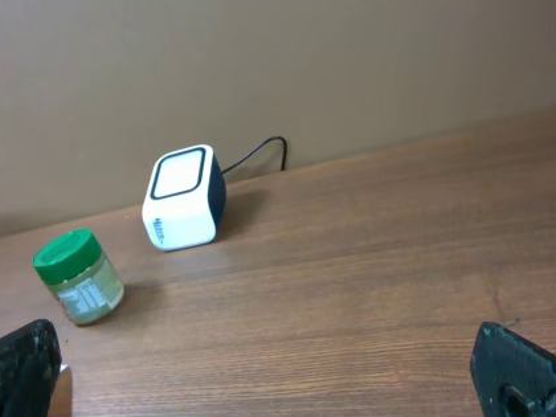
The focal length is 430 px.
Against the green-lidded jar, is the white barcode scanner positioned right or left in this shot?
right
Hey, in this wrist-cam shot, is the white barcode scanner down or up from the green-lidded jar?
up
